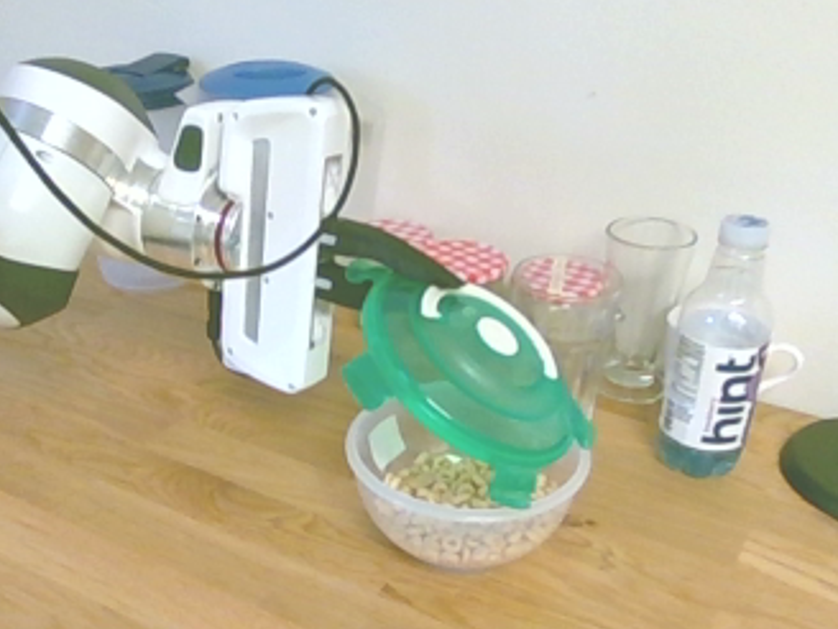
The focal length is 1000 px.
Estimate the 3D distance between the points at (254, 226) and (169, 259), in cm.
6.5
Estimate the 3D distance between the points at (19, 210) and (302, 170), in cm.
17.8
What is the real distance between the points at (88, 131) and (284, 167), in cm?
12.6
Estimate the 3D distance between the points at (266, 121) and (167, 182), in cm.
8.6
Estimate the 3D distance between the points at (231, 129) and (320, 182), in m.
0.07
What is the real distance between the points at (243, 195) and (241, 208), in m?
0.009
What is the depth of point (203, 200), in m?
0.67
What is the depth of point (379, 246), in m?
0.64
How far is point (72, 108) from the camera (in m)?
0.63
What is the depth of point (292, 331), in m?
0.69
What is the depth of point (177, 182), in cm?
67.4
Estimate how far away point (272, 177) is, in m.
0.66
